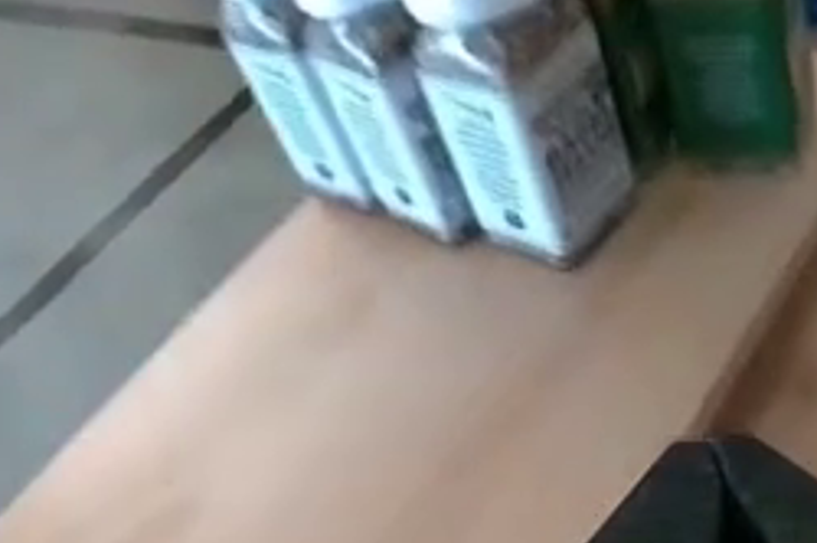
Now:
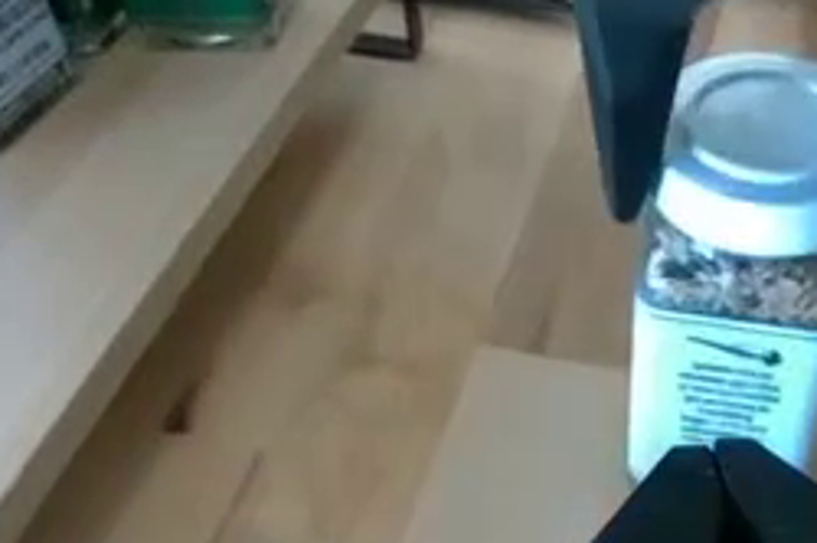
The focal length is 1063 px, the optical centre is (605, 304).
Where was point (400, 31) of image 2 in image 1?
out of view
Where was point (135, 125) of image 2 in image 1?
[686, 244]
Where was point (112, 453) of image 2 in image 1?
hidden
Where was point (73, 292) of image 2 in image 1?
[648, 392]
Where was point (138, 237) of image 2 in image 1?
[696, 345]
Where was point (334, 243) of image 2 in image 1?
out of view
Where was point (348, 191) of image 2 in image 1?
out of view
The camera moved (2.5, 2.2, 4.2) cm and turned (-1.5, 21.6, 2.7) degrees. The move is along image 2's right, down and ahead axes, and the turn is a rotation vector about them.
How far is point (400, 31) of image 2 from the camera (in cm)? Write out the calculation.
Same point in image 1: out of view, so can't triangulate
Estimated depth ≈ 38.8 cm
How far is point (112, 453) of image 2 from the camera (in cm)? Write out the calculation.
Same point in image 1: hidden, so can't triangulate
Estimated depth ≈ 27.2 cm
